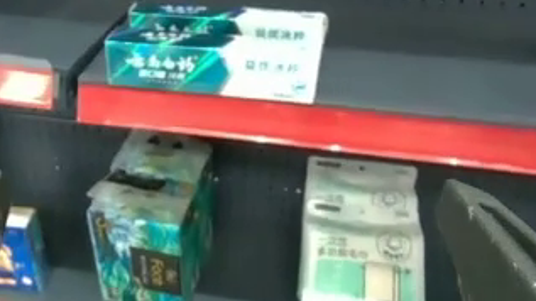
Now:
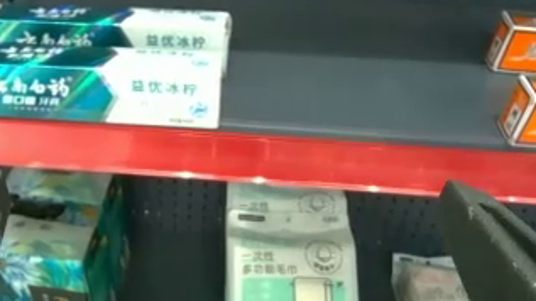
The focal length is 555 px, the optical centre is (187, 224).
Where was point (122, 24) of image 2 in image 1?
[236, 19]
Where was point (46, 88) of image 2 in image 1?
[175, 65]
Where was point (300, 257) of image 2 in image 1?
[371, 245]
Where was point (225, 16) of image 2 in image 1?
[322, 16]
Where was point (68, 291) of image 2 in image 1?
[163, 254]
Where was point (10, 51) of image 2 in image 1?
[148, 35]
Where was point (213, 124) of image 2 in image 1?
[310, 100]
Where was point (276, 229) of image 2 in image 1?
[350, 219]
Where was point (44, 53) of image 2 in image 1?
[176, 37]
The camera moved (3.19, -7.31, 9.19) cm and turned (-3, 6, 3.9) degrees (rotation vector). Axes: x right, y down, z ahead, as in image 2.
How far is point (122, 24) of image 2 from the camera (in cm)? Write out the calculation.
Same point in image 1: (236, 19)
Lens distortion: small
With the camera's turn undone = (236, 19) rotated by (3, -6, -3.9) degrees = (163, -15)
Disparity in x = 163 - 122 = 41 px
Pixels from centre = 163 - 187 = -24 px
Depth = (focal length * move right - pixels from centre * move ahead) / disparity = (555 * 3.19 - (-24) * 9.19) / 41 = (1770.45 - (-220.56)) / 41 = 1991.01 / 41 = 48.6 cm
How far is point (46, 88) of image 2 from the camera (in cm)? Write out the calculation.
Same point in image 1: (175, 65)
Lens distortion: small
With the camera's turn undone = (175, 65) rotated by (3, -6, -3.9) degrees = (104, 35)
Disparity in x = 104 - 46 = 58 px
Pixels from centre = 104 - 187 = -83 px
Depth = (focal length * move right - pixels from centre * move ahead) / disparity = (555 * 3.19 - (-83) * 9.19) / 58 = (1770.45 - (-762.77)) / 58 = 2533.22 / 58 = 43.7 cm
